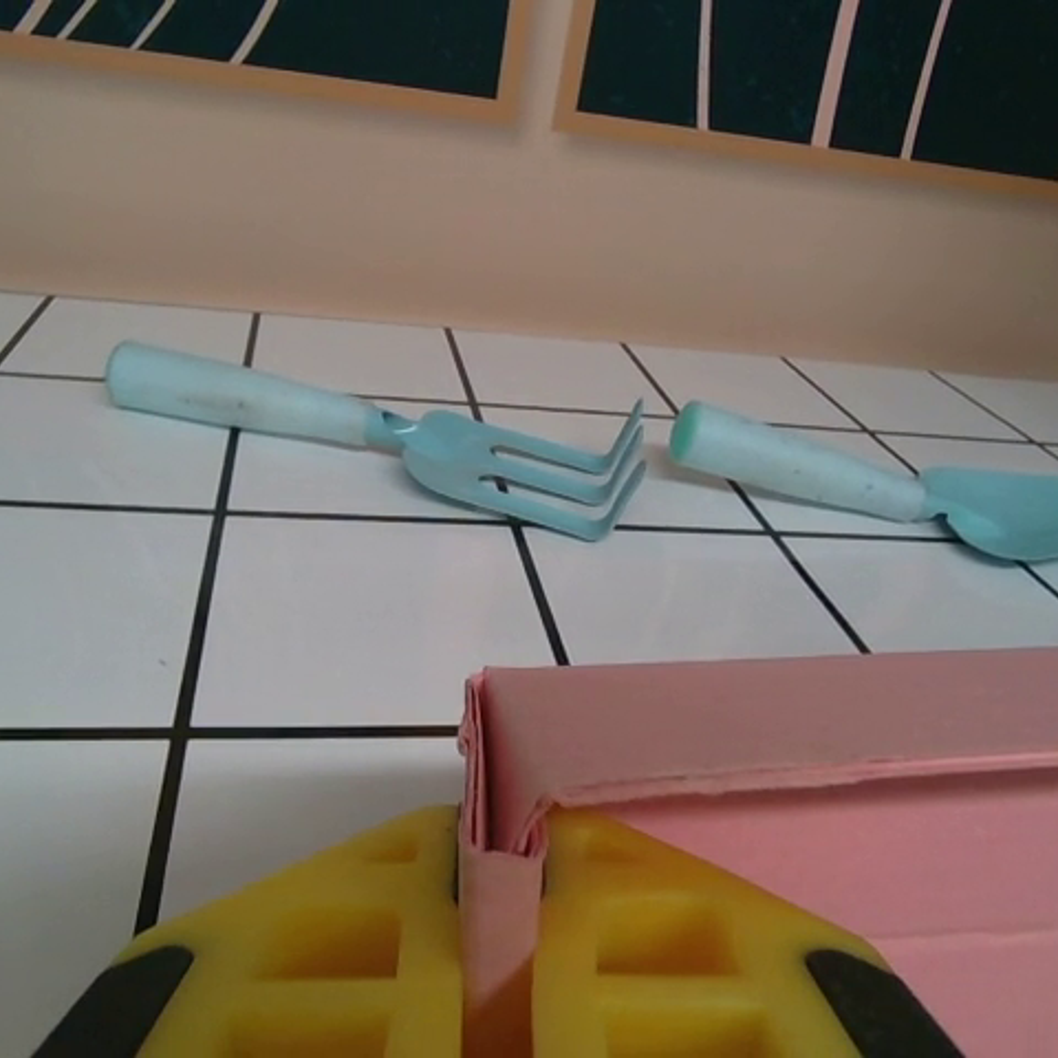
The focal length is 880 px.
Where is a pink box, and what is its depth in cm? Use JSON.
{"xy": [981, 814], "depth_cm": 11.0}
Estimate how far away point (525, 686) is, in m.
0.093
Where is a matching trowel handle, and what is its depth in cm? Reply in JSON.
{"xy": [717, 441], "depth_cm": 32.8}
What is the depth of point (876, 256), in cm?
52.6
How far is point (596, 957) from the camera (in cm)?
6.6
